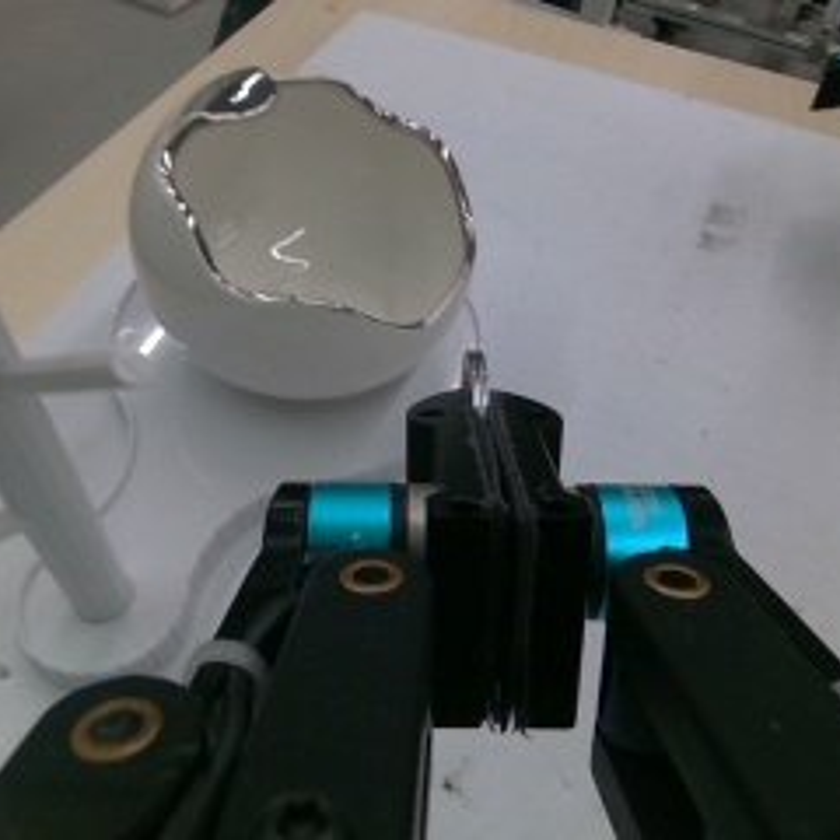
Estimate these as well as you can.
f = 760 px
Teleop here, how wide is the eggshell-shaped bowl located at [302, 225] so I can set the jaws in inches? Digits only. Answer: 5.0
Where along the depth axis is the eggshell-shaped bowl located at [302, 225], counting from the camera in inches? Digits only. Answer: 13.2
